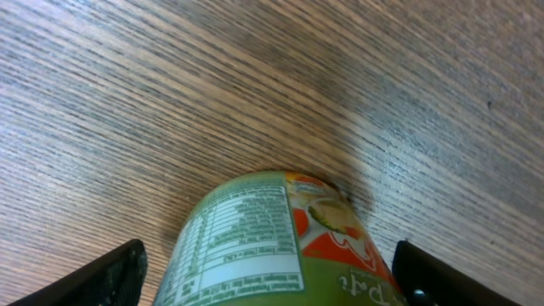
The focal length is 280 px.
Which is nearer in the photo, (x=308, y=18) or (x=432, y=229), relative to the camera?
(x=308, y=18)

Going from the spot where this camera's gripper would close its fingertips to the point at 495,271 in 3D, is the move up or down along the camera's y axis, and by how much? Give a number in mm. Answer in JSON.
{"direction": "down", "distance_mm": 19}

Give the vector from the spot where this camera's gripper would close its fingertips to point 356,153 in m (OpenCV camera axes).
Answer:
(0.030, -0.034, 0.001)

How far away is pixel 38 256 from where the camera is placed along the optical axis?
0.107m

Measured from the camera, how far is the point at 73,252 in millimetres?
107

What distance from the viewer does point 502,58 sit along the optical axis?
0.278 feet

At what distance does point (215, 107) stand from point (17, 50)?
5.7 cm

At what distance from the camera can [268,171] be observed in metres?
0.096

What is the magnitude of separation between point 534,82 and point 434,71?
0.034 meters

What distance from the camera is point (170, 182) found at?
0.097m

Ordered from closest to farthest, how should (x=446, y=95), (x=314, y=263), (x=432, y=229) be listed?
(x=314, y=263), (x=446, y=95), (x=432, y=229)

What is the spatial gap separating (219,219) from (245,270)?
0.021 metres

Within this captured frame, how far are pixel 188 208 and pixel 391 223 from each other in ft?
0.259

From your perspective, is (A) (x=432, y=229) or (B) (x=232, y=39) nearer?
(B) (x=232, y=39)

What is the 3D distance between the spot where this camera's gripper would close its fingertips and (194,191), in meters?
0.034

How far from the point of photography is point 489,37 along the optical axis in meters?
0.082

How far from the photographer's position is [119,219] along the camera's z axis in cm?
10.2

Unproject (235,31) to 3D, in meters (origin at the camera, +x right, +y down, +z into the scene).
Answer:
(-0.010, -0.034, 0.078)

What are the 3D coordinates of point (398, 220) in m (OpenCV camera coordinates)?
(0.051, 0.027, 0.109)

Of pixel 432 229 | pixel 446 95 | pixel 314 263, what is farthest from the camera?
pixel 432 229

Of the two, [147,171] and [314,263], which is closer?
[314,263]

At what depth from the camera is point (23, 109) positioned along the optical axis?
8.4 centimetres

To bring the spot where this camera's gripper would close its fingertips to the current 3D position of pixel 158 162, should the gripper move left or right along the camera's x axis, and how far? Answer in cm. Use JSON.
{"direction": "left", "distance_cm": 3.7}

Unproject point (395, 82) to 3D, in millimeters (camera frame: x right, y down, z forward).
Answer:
(40, -22, 86)

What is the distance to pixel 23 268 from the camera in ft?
0.358

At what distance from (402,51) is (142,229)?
109 millimetres
